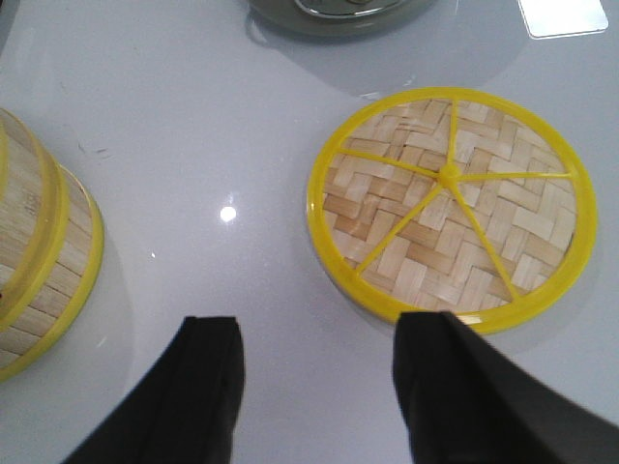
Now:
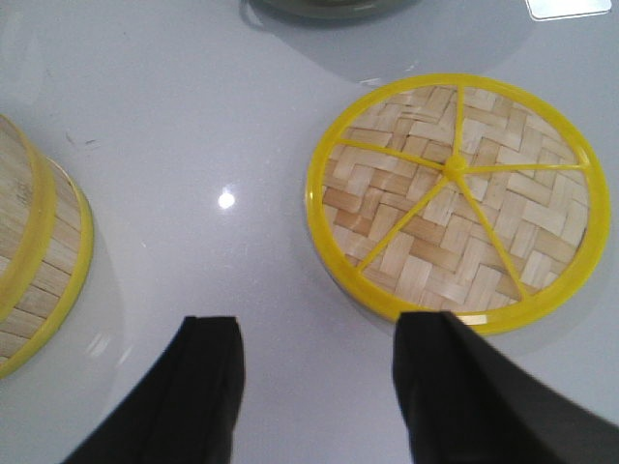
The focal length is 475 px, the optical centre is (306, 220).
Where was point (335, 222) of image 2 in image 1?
[335, 227]
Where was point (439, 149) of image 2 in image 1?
[434, 158]
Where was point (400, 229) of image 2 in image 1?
[397, 233]
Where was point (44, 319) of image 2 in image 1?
[56, 318]
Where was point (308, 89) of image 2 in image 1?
[309, 102]
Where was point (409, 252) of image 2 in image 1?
[405, 255]
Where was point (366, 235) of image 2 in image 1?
[364, 239]
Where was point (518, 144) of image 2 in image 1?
[509, 154]
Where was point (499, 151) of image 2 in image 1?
[491, 160]
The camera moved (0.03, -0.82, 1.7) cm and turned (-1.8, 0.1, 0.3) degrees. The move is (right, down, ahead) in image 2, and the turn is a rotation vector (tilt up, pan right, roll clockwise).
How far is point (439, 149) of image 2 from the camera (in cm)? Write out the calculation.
Match in image 1: (434, 158)
Lens distortion: small
Corrected for the turn = (434, 158) rotated by (1.8, -0.1, -0.3) degrees = (433, 142)
Parallax in y = 142 - 149 = -7 px, too small to triangulate
Depth ~ 35.7 cm
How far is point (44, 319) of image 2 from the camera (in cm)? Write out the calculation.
Match in image 1: (56, 318)
Lens distortion: small
Corrected for the turn = (56, 318) rotated by (1.8, -0.1, -0.3) degrees = (57, 304)
Parallax in y = 304 - 319 = -15 px
Pixels from centre = 304 - 220 = 84 px
Depth = (focal length * move down - pixels from centre * move ahead) / parallax = (475 * (-0.82) - 84 * 1.7) / (-15) = (-389.5 - 142.8) / (-15) = -532.3 / (-15) = 35.5 cm
